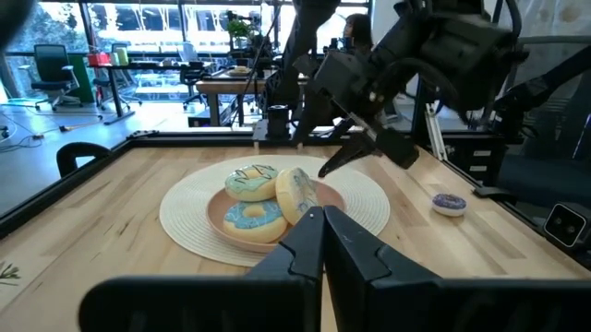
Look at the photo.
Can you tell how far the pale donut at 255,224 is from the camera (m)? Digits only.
0.363
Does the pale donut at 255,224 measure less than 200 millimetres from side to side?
Yes.
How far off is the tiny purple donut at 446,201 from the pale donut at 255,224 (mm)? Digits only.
300
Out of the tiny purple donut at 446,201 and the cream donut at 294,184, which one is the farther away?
tiny purple donut
